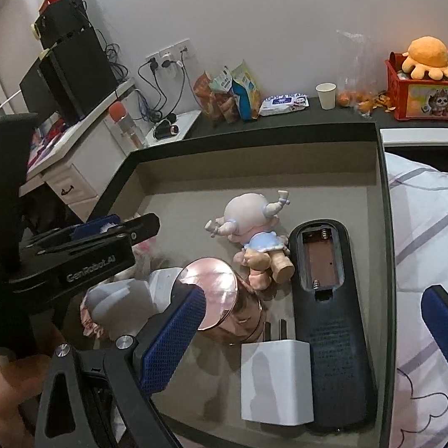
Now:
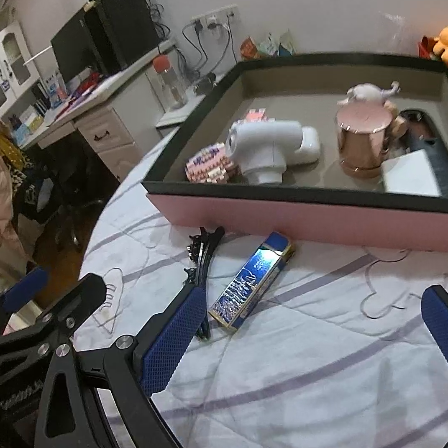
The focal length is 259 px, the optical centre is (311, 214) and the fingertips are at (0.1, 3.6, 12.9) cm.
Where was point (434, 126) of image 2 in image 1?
[346, 244]
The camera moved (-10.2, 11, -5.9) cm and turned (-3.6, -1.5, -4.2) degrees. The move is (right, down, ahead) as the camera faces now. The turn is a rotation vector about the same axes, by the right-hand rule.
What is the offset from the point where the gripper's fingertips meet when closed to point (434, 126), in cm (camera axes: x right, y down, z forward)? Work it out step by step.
Match in image 1: (346, 244)
Lens distortion: too large to triangulate
Depth by eye ≈ 23.7 cm
Right of the camera ≈ 12.8 cm
Down from the camera ≈ -9.2 cm
Offset = (right, down, depth) - fingertips = (12.8, -9.2, 23.7) - (0.1, 3.6, 12.9) = (12.7, -12.8, 10.8) cm
Between the fingers? no
